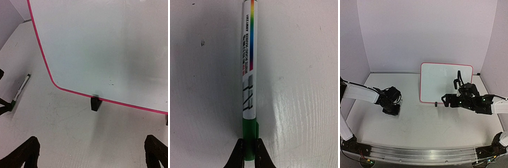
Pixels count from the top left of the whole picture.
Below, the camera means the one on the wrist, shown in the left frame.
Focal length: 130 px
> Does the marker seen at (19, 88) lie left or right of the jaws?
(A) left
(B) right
A
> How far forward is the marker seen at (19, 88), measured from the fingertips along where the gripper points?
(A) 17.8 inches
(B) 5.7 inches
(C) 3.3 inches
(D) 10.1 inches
D
